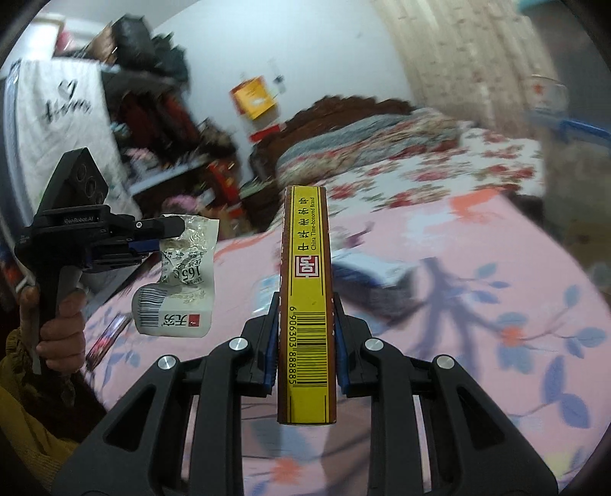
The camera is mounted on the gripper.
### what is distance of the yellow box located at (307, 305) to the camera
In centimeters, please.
9.8 centimeters.

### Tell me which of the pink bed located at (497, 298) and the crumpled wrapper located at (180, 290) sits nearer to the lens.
The crumpled wrapper.

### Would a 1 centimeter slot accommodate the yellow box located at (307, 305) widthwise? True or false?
False.

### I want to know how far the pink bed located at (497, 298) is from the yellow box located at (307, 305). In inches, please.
9.0 inches.

